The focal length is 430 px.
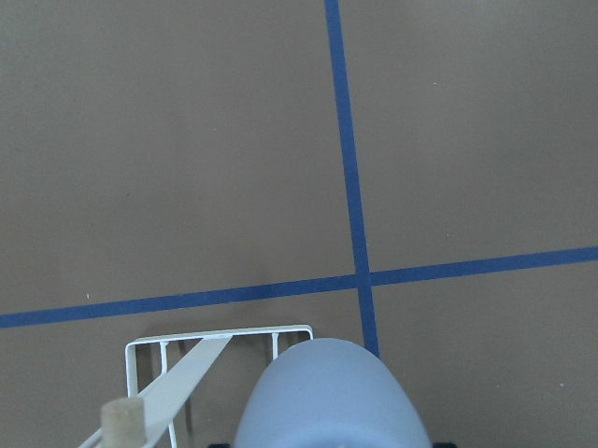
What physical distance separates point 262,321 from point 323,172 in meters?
0.118

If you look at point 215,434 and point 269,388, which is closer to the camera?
point 269,388

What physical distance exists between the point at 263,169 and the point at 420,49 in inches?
5.65

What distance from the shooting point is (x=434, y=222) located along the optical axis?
31.2cm

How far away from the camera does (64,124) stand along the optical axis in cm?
32.5

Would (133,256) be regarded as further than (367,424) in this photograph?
Yes

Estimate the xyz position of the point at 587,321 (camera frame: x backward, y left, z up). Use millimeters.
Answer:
(-307, -205, -68)

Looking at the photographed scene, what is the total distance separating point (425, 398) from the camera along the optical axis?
12.19 inches

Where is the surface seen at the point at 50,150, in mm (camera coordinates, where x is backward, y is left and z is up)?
(-325, 186, 56)

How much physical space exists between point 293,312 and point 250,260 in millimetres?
49

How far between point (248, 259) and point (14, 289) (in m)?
0.177

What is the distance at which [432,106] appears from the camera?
31.4 centimetres

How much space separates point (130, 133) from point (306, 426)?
0.879 ft

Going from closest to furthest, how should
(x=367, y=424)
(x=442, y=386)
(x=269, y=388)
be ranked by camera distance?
(x=367, y=424) → (x=269, y=388) → (x=442, y=386)

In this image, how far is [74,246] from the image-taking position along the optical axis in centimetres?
32.2

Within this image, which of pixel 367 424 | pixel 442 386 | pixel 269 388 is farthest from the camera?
pixel 442 386

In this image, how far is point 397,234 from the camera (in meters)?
0.313

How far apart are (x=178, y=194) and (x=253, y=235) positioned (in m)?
0.063

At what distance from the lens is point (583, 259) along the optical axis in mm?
308

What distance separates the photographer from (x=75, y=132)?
0.324 metres

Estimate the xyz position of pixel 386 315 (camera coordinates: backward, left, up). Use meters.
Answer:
(-0.312, -0.063, -0.065)

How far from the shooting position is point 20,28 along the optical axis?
1.075 feet
